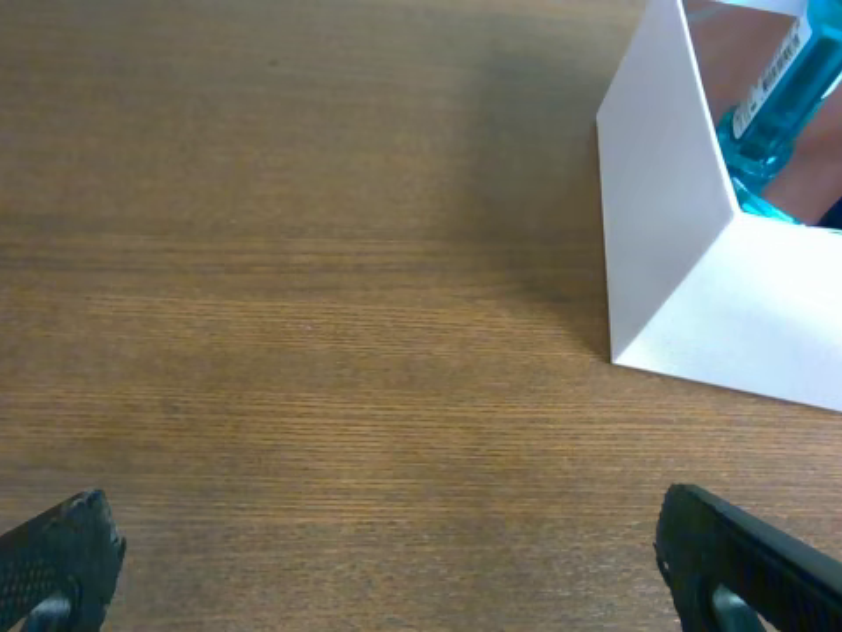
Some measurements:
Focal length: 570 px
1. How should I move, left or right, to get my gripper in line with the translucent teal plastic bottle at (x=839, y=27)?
right
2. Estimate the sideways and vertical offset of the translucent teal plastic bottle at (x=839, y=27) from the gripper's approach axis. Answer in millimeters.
187 mm to the right, then 77 mm up
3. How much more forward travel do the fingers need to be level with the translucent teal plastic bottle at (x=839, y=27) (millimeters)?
197 mm
